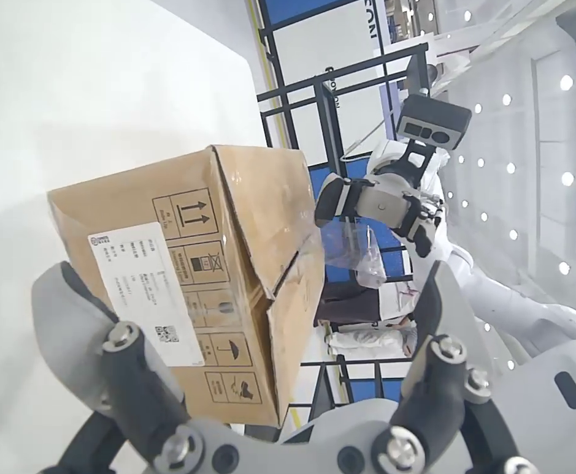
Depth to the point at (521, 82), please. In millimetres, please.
4687 millimetres
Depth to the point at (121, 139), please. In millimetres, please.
335 millimetres
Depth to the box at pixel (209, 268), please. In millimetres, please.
221 millimetres
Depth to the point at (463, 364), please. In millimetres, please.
72 millimetres
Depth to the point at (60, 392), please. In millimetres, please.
224 millimetres
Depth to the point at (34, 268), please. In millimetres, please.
224 millimetres
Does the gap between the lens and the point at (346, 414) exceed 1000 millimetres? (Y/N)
N
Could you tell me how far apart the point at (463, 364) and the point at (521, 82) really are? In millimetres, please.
6509 millimetres
